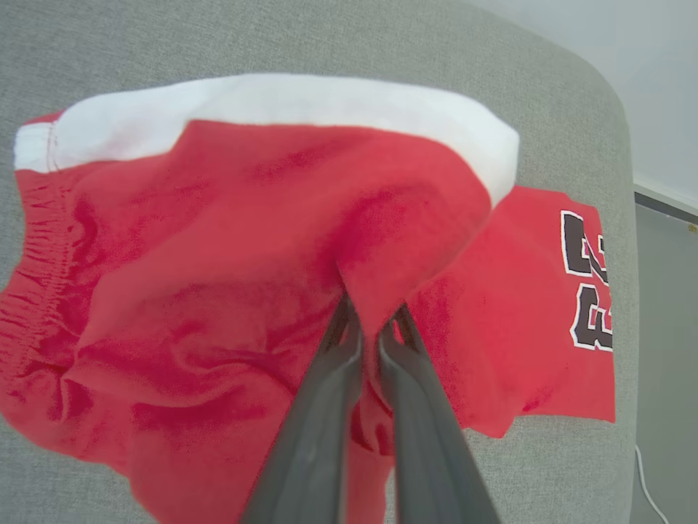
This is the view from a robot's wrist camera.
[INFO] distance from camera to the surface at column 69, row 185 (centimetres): 17.8
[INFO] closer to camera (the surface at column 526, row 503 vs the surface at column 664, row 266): surface at column 526, row 503
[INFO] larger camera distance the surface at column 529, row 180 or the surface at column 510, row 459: surface at column 529, row 180
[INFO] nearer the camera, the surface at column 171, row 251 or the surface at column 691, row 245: surface at column 171, row 251
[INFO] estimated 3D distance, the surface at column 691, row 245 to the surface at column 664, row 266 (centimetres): 13.5
